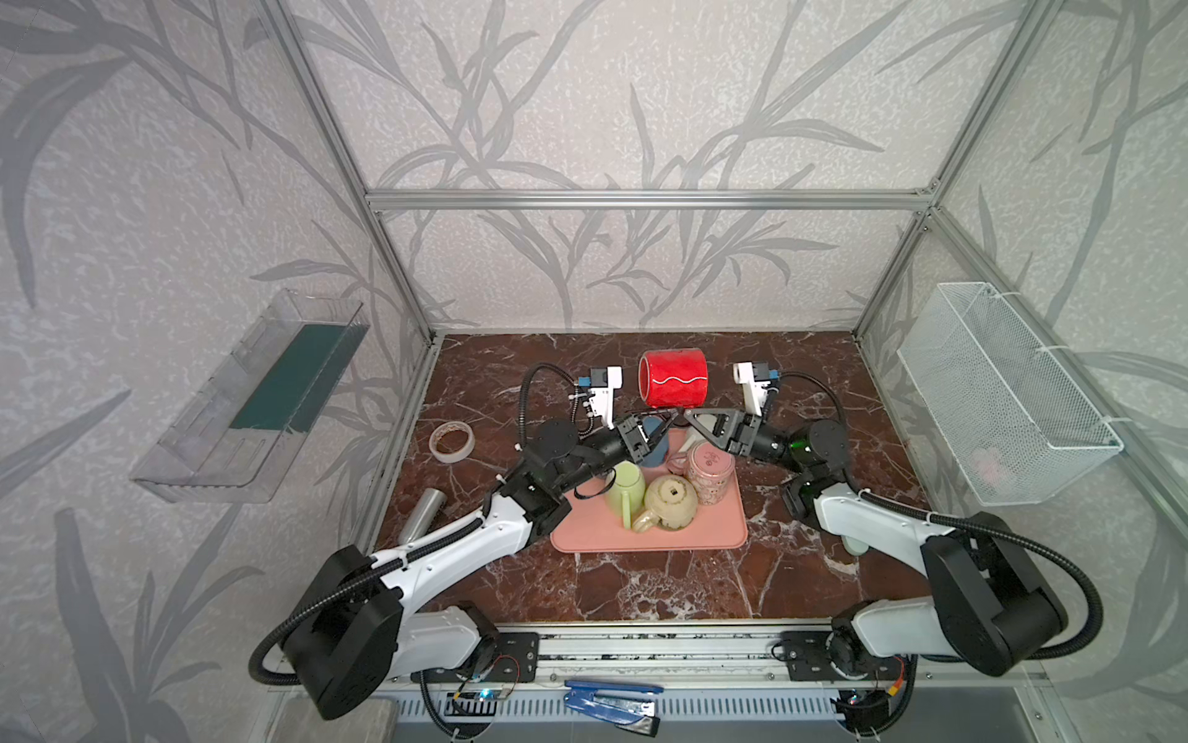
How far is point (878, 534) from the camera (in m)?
0.549
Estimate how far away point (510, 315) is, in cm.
124.4
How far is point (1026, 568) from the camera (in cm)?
45.1
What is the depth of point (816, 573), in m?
0.846
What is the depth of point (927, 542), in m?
0.465
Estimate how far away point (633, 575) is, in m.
0.841
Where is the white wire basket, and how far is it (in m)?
(1010, 417), 0.651 m
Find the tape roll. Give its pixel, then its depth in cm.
(461, 454), 98.7 cm
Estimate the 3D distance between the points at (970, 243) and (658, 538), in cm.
83.2
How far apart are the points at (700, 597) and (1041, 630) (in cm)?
49.1
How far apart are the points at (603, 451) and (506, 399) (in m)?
0.532
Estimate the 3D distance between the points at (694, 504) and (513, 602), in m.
0.370
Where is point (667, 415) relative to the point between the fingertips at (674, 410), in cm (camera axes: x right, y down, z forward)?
-1.0, 0.6, -0.9
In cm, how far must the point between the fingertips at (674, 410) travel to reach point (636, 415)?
6.9
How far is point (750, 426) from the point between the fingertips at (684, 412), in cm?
10.2
